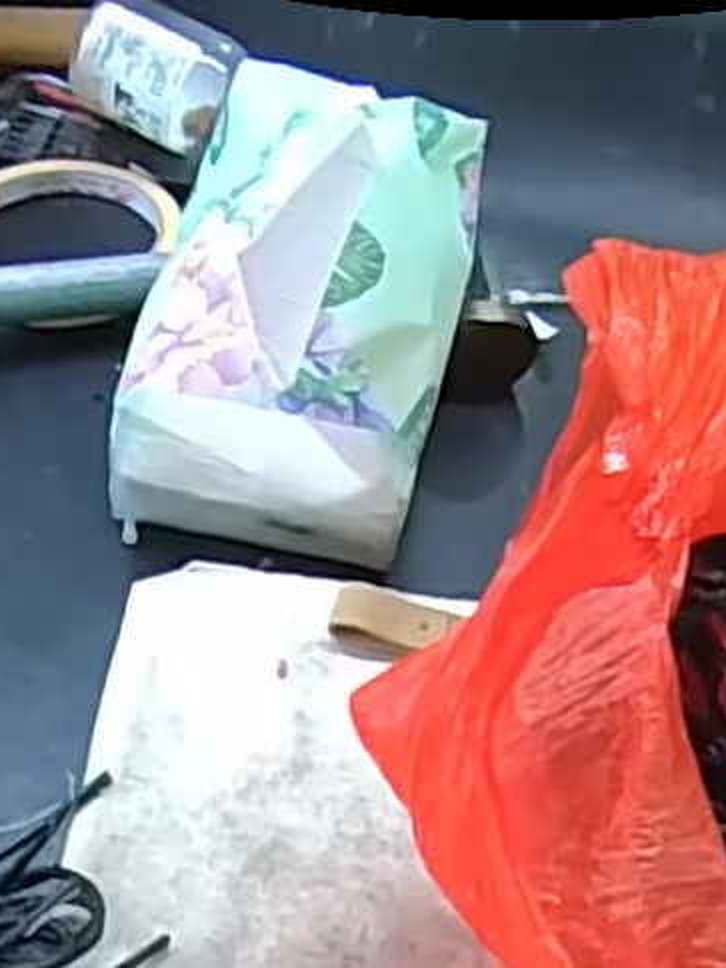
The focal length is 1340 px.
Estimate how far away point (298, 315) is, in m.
0.38
